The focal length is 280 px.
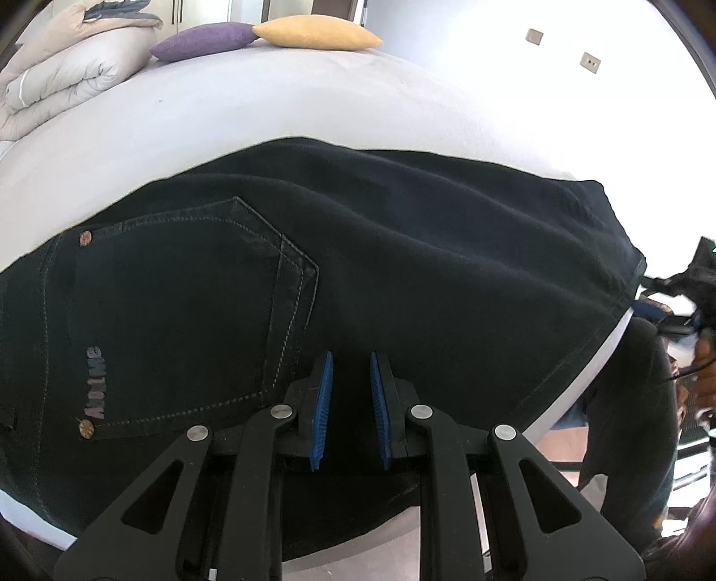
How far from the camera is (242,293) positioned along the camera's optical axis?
0.125 meters

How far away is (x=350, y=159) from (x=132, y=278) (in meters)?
0.159

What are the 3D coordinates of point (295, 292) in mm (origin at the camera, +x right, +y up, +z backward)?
(-30, -1, -130)

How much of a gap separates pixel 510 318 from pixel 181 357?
0.578 feet

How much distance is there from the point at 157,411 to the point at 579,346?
0.235m

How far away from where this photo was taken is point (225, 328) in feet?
0.382

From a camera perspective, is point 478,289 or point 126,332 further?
point 478,289

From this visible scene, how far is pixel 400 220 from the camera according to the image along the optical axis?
167 mm

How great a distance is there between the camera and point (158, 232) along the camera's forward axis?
4.97 inches

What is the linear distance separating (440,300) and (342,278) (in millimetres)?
54

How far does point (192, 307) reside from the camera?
116 millimetres

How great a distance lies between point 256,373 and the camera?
0.112 meters

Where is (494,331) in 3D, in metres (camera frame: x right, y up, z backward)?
(0.077, -0.023, -0.142)

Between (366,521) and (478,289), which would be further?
(478,289)

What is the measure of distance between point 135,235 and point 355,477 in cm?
17.4

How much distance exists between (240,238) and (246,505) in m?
0.126

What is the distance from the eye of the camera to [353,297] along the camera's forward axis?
0.135 metres

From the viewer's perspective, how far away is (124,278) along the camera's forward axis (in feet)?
0.363

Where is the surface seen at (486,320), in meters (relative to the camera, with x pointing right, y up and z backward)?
(0.072, -0.017, -0.145)

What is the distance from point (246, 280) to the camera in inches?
5.04
